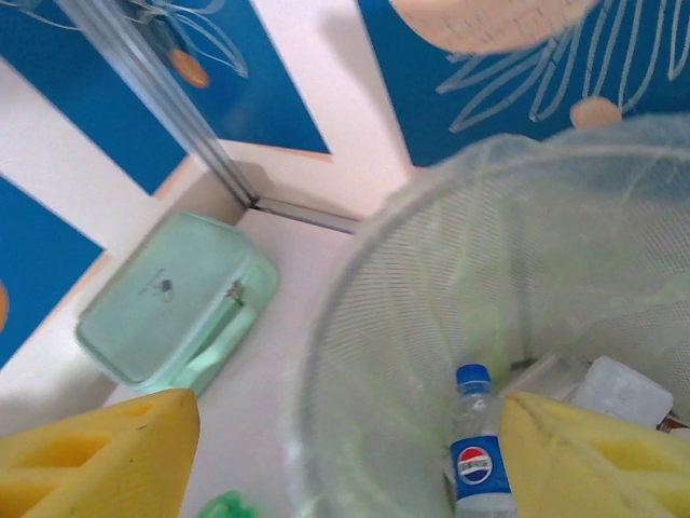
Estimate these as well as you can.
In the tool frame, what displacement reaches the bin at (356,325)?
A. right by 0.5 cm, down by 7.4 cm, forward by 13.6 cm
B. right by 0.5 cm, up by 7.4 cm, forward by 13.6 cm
A
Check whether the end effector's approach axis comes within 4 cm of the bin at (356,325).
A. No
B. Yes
A
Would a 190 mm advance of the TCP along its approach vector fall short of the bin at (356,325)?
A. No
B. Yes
A
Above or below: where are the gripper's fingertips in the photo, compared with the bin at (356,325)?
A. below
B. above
A
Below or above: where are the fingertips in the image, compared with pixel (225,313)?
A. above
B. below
B
